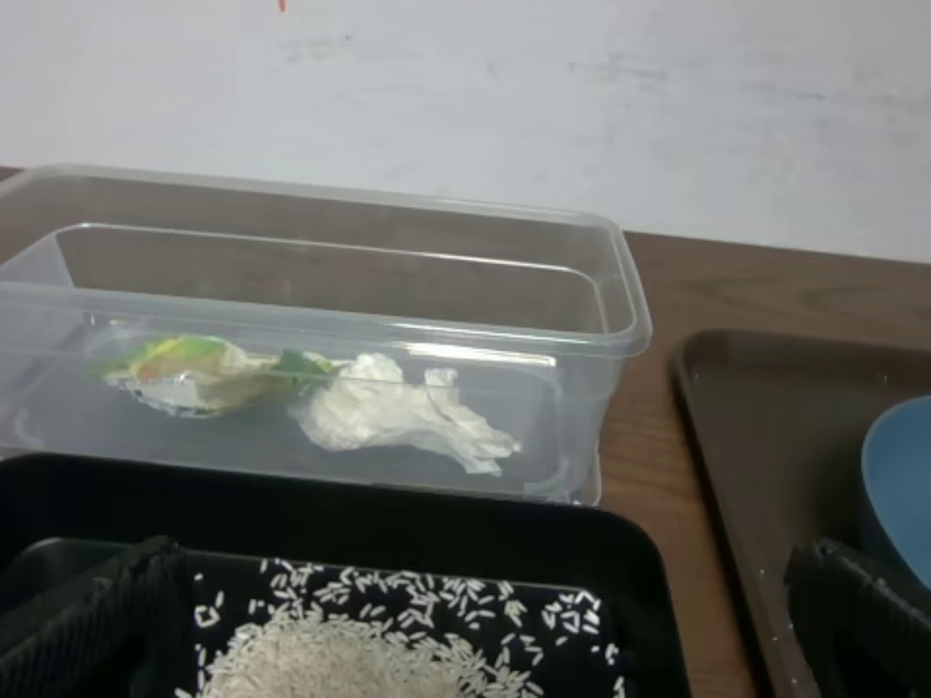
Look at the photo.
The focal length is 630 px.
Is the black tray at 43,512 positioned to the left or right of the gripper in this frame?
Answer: Left.
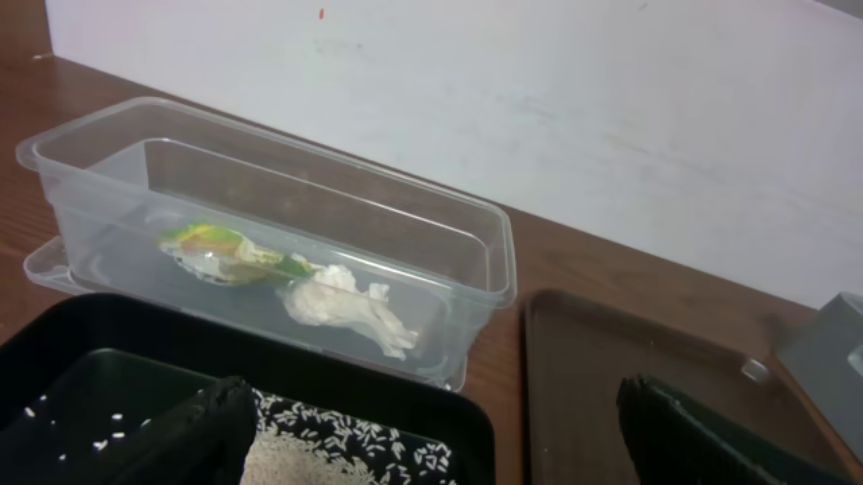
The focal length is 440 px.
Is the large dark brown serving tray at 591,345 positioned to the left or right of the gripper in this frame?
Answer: Right.
